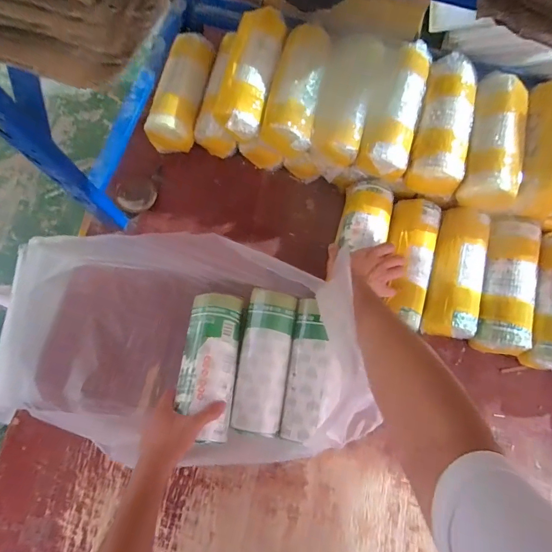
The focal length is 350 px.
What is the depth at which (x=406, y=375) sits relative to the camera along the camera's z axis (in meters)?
0.357

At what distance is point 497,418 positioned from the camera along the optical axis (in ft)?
2.145

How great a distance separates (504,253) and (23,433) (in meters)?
0.930

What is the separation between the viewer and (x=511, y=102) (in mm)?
638

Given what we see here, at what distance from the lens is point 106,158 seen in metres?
0.625

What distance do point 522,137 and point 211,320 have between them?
65.6 cm

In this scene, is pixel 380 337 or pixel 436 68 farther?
pixel 436 68

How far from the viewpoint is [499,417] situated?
653mm

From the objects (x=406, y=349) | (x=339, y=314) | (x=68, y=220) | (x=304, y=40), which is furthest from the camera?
(x=68, y=220)

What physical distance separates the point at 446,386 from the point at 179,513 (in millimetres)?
526

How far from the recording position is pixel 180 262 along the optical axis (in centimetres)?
63.9

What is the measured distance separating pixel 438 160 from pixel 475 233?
6.13 inches

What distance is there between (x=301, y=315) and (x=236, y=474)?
11.97 inches

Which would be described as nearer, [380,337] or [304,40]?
[380,337]

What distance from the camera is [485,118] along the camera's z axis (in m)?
0.639

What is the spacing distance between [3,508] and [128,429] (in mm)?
241

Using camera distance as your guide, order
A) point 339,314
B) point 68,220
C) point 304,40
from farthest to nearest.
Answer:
point 68,220 > point 304,40 > point 339,314

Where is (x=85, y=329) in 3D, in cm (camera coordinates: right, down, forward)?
(-36.4, 10.2, 66.7)

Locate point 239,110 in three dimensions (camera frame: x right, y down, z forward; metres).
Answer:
(-0.066, -0.299, 0.634)

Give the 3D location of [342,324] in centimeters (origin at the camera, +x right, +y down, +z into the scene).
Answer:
(9.0, 6.5, 47.1)

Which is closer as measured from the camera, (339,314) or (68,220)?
(339,314)

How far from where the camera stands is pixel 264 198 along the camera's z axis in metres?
0.770

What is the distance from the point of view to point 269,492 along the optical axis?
60.6cm
